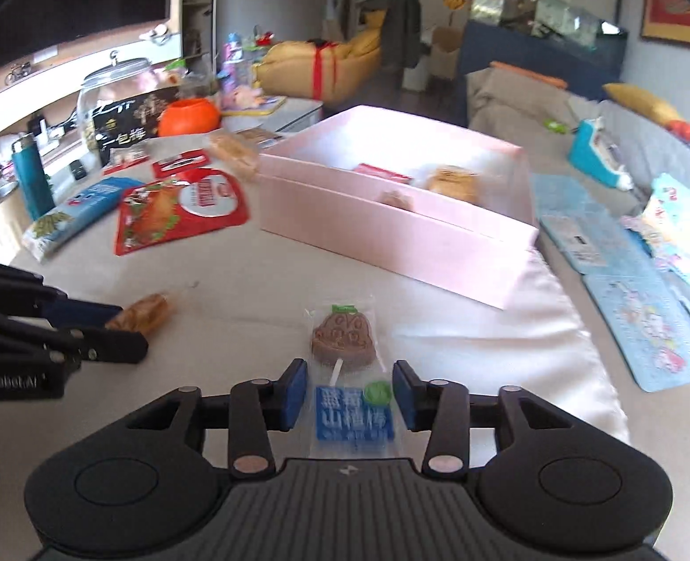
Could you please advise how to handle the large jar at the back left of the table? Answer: Carefully, with a steady grip, keeping it upright.
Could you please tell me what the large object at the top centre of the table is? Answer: An open pink box.
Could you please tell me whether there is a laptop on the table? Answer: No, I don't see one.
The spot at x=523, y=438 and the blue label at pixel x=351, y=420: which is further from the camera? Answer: The blue label at pixel x=351, y=420
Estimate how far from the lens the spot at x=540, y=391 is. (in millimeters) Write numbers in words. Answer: One hundred sixty-two millimetres
